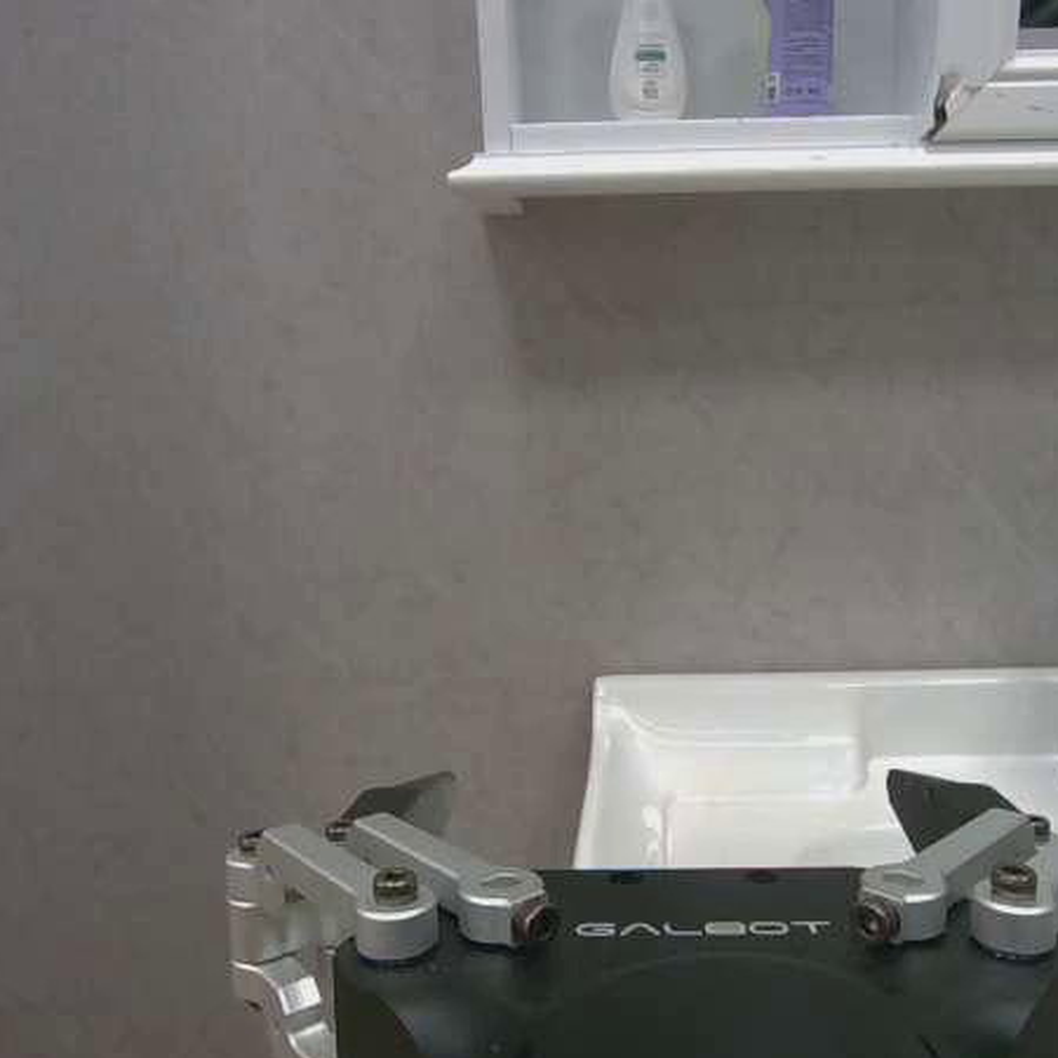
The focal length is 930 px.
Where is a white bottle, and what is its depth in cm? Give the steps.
Position in the image: (650, 71)
Edge pixels: (612, 59), (682, 59)
Size in the image = 682 − 612 = 70 px
True size ≈ 4.4 cm
Distance = focal length × true size ÷ size in the image = 930 × 4.4 ÷ 70 = 58.5 cm
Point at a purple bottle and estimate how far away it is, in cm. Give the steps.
Position in the image: (800, 59)
Edge pixels: (769, 58), (833, 58)
Size in the image = 833 − 769 = 64 px
True size ≈ 4.0 cm
Distance = focal length × true size ÷ size in the image = 930 × 4.0 ÷ 64 = 58.1 cm
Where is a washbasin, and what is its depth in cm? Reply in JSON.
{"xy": [732, 769], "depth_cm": 72.4}
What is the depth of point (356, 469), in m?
0.741
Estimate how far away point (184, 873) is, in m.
0.845
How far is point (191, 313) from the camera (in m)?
0.711
